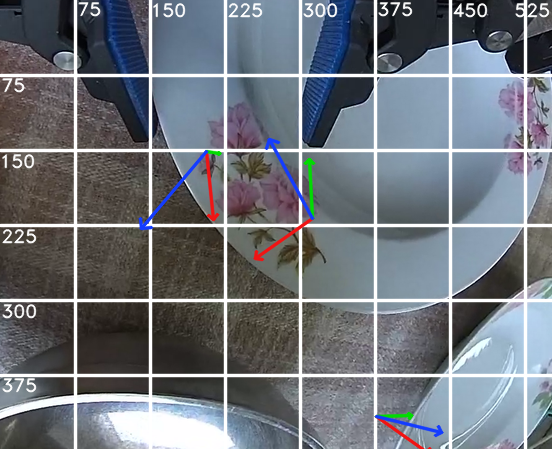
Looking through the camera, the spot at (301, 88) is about 14.0 centimetres away.
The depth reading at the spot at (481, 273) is 16.6 centimetres.
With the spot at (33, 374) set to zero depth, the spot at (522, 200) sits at 8.4 centimetres.
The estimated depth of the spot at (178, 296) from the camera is 15.1 centimetres.
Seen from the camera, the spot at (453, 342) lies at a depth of 21.0 centimetres.
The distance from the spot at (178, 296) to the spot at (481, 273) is 14.2 centimetres.
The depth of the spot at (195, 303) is 15.4 centimetres.
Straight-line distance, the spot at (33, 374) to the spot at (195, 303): 7.7 centimetres.
